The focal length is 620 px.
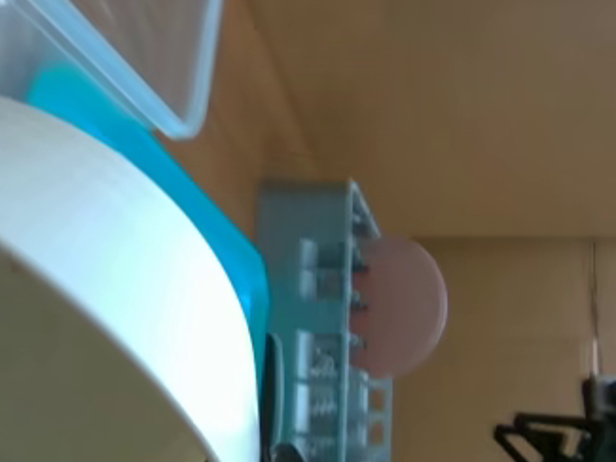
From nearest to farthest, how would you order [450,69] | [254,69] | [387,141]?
[254,69] < [450,69] < [387,141]

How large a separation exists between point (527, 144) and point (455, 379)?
1.625 feet

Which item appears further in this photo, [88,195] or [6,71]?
[6,71]

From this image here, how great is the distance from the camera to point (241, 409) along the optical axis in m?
0.086

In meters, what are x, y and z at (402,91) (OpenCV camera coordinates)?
(0.117, -0.174, 0.792)

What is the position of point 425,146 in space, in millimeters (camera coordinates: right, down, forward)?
(168, -122, 917)

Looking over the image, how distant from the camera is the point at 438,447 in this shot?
114.6 cm

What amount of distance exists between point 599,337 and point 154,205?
119.5 cm

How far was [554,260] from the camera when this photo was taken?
1.200m

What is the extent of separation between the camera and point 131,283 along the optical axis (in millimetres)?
78

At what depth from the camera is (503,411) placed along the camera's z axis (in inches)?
44.98

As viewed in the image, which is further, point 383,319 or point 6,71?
point 383,319

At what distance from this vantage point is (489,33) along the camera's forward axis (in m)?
0.681

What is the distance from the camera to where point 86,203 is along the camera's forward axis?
0.081m

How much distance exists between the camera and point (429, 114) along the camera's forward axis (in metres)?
0.836

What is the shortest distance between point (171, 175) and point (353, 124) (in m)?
0.474

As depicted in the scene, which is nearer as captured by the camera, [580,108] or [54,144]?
[54,144]

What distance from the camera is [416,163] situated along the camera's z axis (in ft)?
3.183

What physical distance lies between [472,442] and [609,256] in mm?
426

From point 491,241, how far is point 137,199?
47.98 inches

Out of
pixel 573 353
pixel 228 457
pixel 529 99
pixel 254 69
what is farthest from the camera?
pixel 573 353

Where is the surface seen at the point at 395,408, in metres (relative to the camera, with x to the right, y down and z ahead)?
(0.165, 0.340, 1.188)

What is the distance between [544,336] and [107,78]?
1125 millimetres
